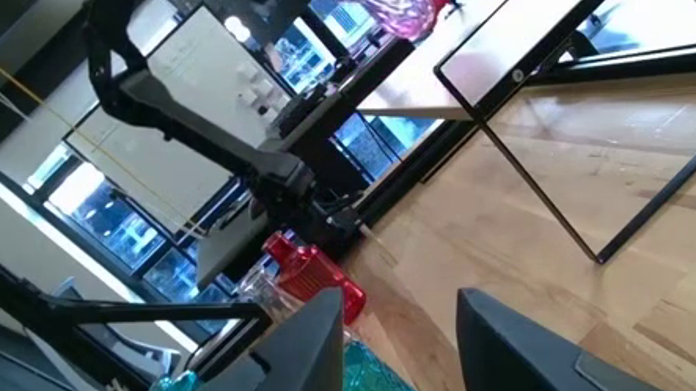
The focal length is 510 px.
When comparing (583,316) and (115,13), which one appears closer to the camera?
(583,316)

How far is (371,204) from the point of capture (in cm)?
81.4

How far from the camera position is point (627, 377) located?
65 millimetres

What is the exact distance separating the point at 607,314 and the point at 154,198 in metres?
3.441

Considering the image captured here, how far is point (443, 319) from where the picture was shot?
1.454 feet

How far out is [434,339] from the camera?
0.430 metres

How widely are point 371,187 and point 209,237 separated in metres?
0.774

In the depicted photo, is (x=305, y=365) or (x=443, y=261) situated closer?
(x=305, y=365)

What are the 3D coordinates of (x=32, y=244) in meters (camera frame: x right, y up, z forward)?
(-2.049, -0.318, 3.324)

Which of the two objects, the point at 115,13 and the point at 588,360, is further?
the point at 115,13

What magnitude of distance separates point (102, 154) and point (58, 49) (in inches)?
28.39

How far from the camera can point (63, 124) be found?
3416 millimetres

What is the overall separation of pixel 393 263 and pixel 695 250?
0.352m

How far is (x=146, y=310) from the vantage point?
741mm

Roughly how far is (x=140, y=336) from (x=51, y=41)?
1.961 m

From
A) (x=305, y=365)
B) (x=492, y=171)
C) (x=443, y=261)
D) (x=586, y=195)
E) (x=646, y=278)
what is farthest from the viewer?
(x=492, y=171)

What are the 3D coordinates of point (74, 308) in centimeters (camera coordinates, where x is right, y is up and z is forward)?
(-38.8, -16.1, 72.3)

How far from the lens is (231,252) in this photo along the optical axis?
1122 mm

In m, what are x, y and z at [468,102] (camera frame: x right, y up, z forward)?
(0.075, 0.057, 0.320)

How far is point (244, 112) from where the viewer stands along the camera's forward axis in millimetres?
3369

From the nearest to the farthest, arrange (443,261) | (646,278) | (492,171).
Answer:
(646,278) < (443,261) < (492,171)

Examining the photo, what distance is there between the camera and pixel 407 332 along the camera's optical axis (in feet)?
1.545

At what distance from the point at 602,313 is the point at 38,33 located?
3806mm
